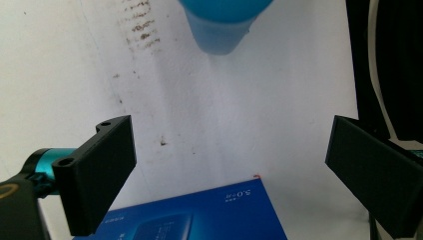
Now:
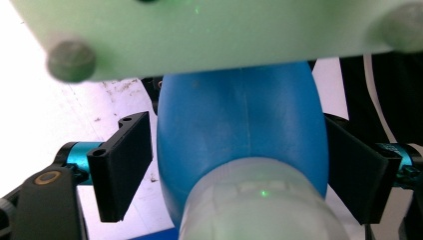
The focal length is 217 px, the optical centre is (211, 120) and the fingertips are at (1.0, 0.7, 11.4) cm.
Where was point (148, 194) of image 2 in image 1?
[156, 158]
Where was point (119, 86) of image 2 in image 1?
[141, 44]
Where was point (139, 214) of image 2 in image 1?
[144, 179]
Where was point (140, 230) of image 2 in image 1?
[142, 197]
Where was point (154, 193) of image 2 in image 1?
[162, 158]
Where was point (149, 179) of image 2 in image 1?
[158, 142]
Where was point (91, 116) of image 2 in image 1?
[110, 72]
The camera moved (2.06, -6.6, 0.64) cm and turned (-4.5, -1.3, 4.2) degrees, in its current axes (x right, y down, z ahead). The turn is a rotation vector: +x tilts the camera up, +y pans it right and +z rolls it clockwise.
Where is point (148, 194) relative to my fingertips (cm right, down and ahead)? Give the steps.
Same point in image 1: (156, 158)
Lens distortion: small
With the camera's turn undone = (156, 158) rotated by (4.5, 1.3, -4.2) degrees = (164, 144)
Shift in y = 144 − 194 = -50 px
Pixels from centre = 144 − 120 = 24 px
Depth = (focal length × move down − pixels from centre × move ahead) / shift = (217 × (-6.6) − 24 × 0.64) / (-50) = (-1432.2 − 15.36) / (-50) = -1447.56 / (-50) = 29.0 cm
Right of the camera = (x − centre x) × depth / focal length = (148 − 211) × 29.0 / 217 = -8.4 cm
Down from the camera = (y − centre y) × depth / focal length = (194 − 120) × 29.0 / 217 = 9.9 cm
Offset = (right, down, depth) − fingertips = (-8.4, 9.9, 29.0) − (1.0, 0.7, 11.4) = (-9.4, 9.2, 17.6) cm
Between the fingers? no
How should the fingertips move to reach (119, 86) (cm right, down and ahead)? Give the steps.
Same point in image 1: (141, 44)
Lens distortion: small
With the camera's turn undone = (141, 44) rotated by (4.5, 1.3, -4.2) degrees = (138, 30)
Shift in y = 30 − 86 = -56 px
Pixels from centre = 30 − 120 = -90 px
Depth = (focal length × move down − pixels from centre × move ahead) / shift = (217 × (-6.6) − (-90) × 0.64) / (-56) = (-1432.2 − (-57.6)) / (-56) = -1374.6 / (-56) = 24.5 cm
Right of the camera = (x − centre x) × depth / focal length = (119 − 211) × 24.5 / 217 = -10.4 cm
Down from the camera = (y − centre y) × depth / focal length = (86 − 120) × 24.5 / 217 = -3.8 cm
Offset = (right, down, depth) − fingertips = (-10.4, -3.8, 24.5) − (1.0, 0.7, 11.4) = (-11.4, -4.5, 13.1) cm
Between the fingers? no
